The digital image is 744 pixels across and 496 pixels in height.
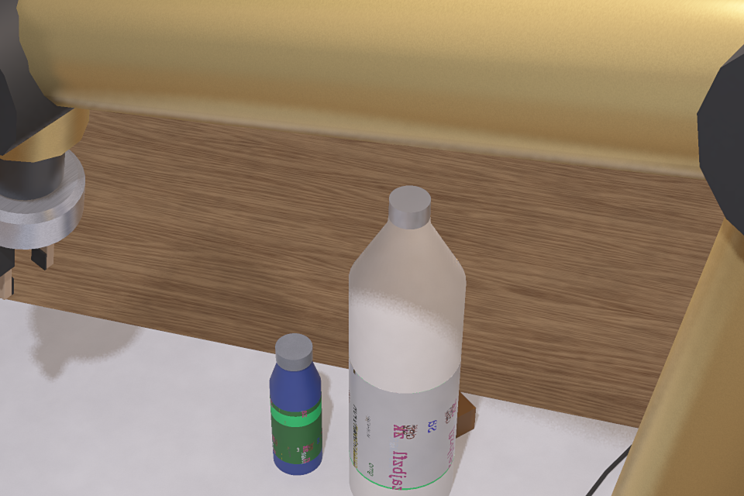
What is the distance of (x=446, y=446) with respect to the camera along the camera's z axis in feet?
3.994

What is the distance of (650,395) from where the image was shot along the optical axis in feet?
8.180

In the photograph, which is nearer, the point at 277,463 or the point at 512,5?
the point at 512,5

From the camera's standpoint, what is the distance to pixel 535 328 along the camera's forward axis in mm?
2607

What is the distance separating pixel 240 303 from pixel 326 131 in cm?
192.6

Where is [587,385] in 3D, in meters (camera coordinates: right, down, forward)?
(0.358, 0.228, 2.509)

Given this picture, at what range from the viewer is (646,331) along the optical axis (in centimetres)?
260.5

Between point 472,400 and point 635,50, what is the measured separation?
786mm

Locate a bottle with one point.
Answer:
(404, 355)

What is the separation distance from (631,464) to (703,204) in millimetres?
2174

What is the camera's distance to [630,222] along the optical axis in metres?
2.818

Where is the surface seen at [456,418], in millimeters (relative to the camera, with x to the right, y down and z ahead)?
(68, 137, 1218)

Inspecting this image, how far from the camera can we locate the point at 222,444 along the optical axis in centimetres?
131.4

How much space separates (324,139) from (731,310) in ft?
7.837

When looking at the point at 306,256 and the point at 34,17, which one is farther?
the point at 306,256

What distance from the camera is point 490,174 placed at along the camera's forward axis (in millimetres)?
2920

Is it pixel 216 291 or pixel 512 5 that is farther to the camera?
pixel 216 291

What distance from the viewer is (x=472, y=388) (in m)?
2.501
